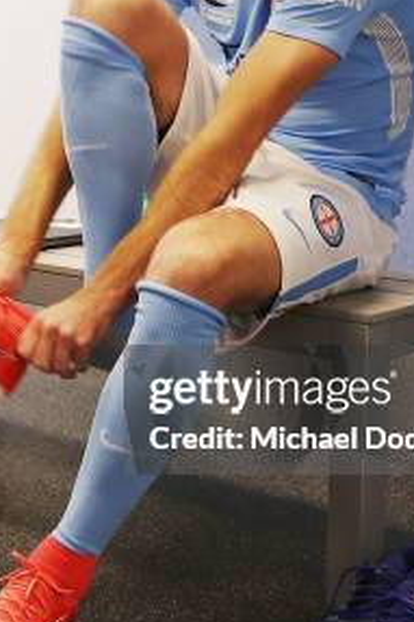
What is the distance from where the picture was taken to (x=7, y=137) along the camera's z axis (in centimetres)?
389

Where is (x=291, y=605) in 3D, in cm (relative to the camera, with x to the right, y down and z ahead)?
(11, 37, 161)

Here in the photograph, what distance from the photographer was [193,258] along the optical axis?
131 centimetres

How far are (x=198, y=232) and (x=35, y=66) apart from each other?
101 inches

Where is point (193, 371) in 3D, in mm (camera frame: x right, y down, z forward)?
(-14, 63, 1333)

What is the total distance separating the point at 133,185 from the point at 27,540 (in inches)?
23.6

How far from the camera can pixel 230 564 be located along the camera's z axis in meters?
1.75

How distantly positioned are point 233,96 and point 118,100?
132 millimetres

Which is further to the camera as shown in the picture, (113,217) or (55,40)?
(55,40)

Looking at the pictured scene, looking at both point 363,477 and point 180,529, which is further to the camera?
point 180,529

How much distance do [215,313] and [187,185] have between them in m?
0.15

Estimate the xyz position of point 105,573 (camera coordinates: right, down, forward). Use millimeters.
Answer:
(-135, 346, 1713)

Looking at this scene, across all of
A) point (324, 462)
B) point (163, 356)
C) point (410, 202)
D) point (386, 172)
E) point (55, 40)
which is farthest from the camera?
point (55, 40)

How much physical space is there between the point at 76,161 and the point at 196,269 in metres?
0.25

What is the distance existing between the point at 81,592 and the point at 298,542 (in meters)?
0.48

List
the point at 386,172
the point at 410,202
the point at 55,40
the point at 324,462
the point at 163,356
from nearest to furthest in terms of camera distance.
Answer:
the point at 163,356
the point at 386,172
the point at 324,462
the point at 410,202
the point at 55,40

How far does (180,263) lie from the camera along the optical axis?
1.31 m

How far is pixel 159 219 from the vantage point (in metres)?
1.38

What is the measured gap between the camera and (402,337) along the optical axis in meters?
1.54

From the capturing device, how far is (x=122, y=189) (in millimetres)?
1465

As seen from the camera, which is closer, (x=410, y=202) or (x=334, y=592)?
(x=334, y=592)

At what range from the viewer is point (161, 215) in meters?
1.38

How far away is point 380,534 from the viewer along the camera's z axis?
5.00 feet
